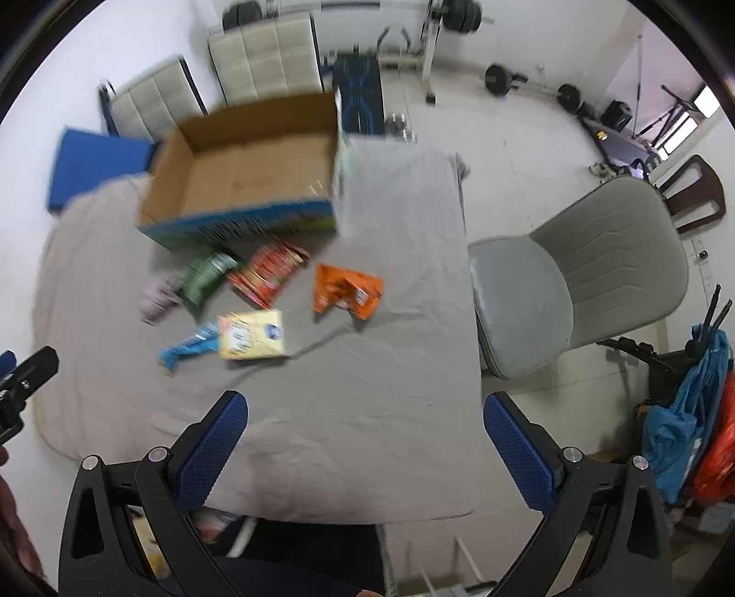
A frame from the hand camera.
Identify the one closer to the camera: the spot at column 534, row 160 or the spot at column 577, row 434.
(A) the spot at column 534, row 160 (B) the spot at column 577, row 434
Answer: (B) the spot at column 577, row 434
The spot at column 440, row 219 vs the spot at column 345, row 87: is the first one nearer the camera?
(A) No (B) Yes
Answer: (B) Yes
What's the camera depth reading for the spot at column 314, row 518?
(A) 351 mm (B) 740 mm
Answer: (A) 351 mm
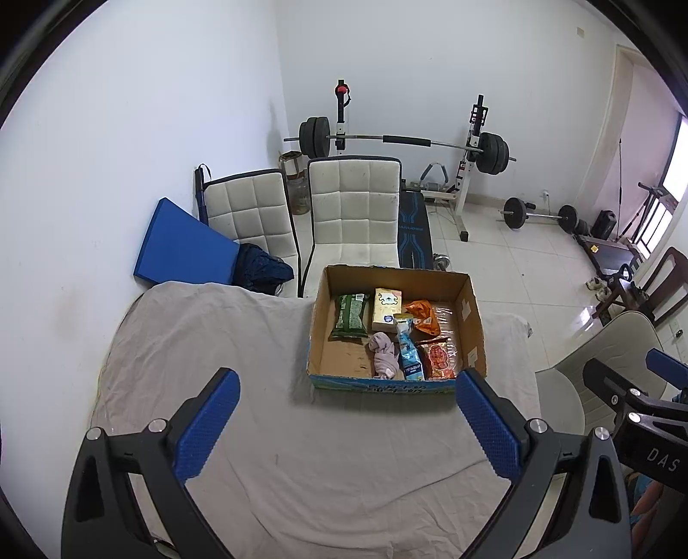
Identify the one closer to the camera: the spot at column 446, row 84 or the spot at column 384, row 150.
(A) the spot at column 384, row 150 (B) the spot at column 446, row 84
Answer: (B) the spot at column 446, row 84
The spot at column 408, row 87 vs the spot at column 256, row 495: is the first one nearer the camera?
(A) Yes (B) No
Answer: (B) No
What's the camera depth reading for the spot at column 555, row 272?
(A) 1698 mm (B) 3583 mm (C) 805 mm (D) 7560 mm
Answer: (A) 1698 mm
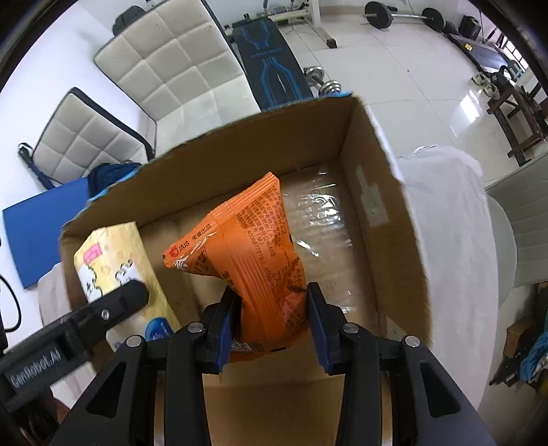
Identify the one closer to the camera: the spot at column 346, row 368 or the spot at column 116, row 333.
(A) the spot at column 116, row 333 (B) the spot at column 346, row 368
Answer: (B) the spot at column 346, row 368
The spot at column 350, row 109 vs the spot at column 370, row 66: is the first one nearer the camera?
(A) Yes (B) No
Answer: (A) Yes
What's the camera depth reading for the spot at column 249, row 127?
(A) 90 mm (B) 126 mm
Answer: (B) 126 mm
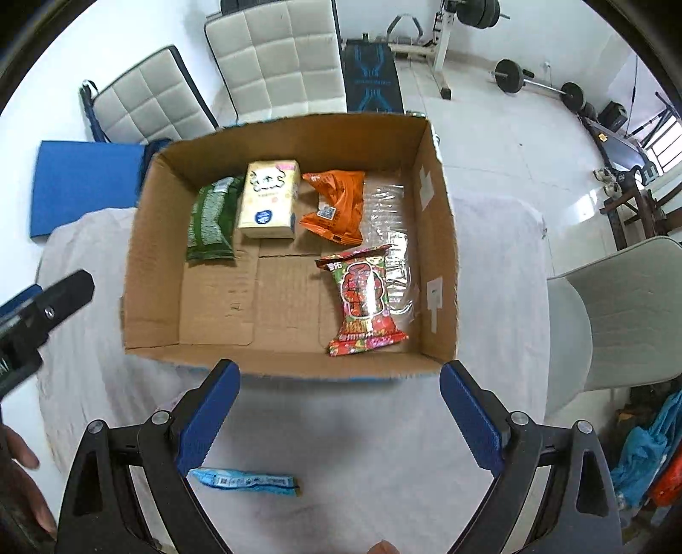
Identify the one closer to the camera: the spot at column 462, row 167 or the spot at column 303, row 291.
(A) the spot at column 303, row 291 (B) the spot at column 462, row 167
Answer: (A) the spot at column 303, row 291
The spot at column 275, row 86 vs the spot at column 213, row 342: is the first one nearer the camera?
(A) No (B) Yes
Answer: (A) No
What's the camera depth reading for the spot at column 548, row 373?
(A) 126 mm (B) 275 mm
Answer: (B) 275 mm
